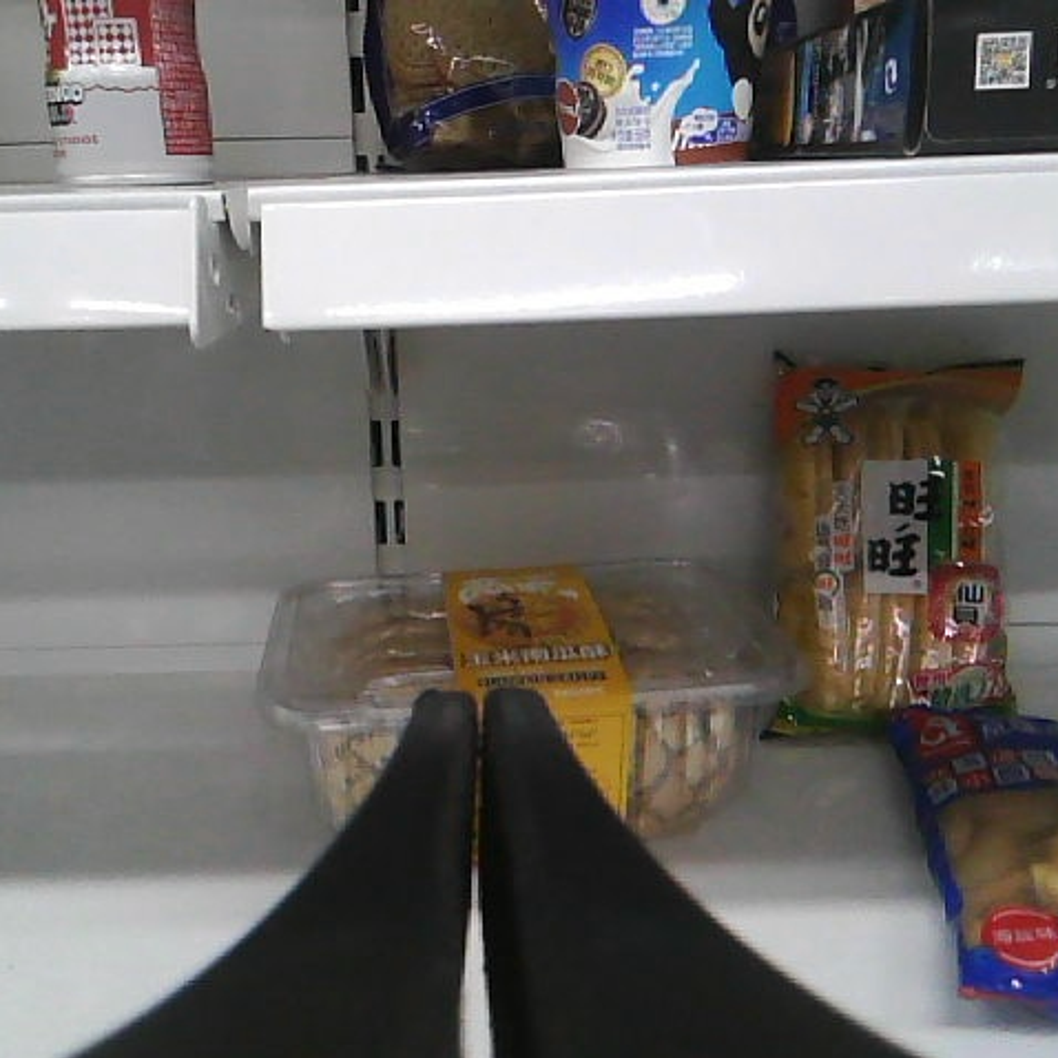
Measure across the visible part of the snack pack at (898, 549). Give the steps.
True size ≈ 17.9 cm
Edge pixels: (898, 370), (898, 707)
Size in the image = 707 − 370 = 337 px
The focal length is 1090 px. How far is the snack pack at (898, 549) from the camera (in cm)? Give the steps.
Depth = focal length × true size / size in the image = 1090 × 17.9 / 337 = 57.9 cm
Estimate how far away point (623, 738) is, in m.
0.460
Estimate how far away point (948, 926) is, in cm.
44.3
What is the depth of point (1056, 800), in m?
0.458
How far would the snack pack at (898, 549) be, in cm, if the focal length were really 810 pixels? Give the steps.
Depth = focal length × true size / size in the image = 810 × 17.9 / 337 = 43.0 cm
